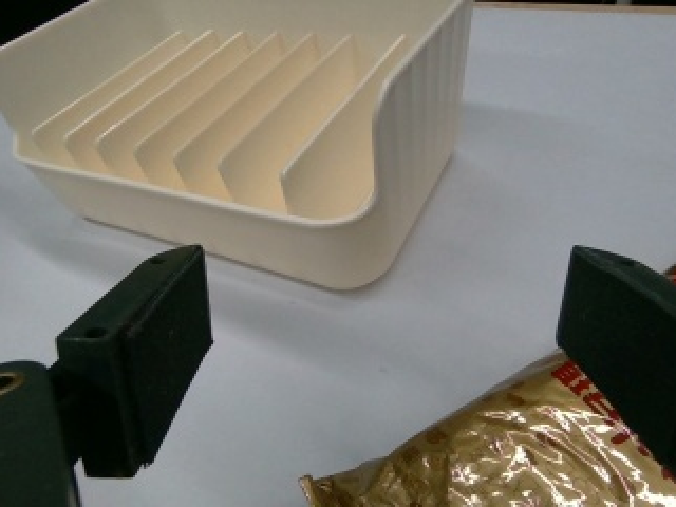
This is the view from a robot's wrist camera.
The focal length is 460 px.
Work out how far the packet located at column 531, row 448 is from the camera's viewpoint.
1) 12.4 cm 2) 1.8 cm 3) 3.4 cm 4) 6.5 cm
1
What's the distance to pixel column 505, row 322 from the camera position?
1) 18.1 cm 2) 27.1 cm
1
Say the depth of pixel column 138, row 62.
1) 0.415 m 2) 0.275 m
2
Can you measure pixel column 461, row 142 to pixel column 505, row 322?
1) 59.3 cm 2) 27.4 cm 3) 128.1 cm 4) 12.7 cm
4
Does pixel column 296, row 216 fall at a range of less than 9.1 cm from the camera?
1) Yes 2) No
2
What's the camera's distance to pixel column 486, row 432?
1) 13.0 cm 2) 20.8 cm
1
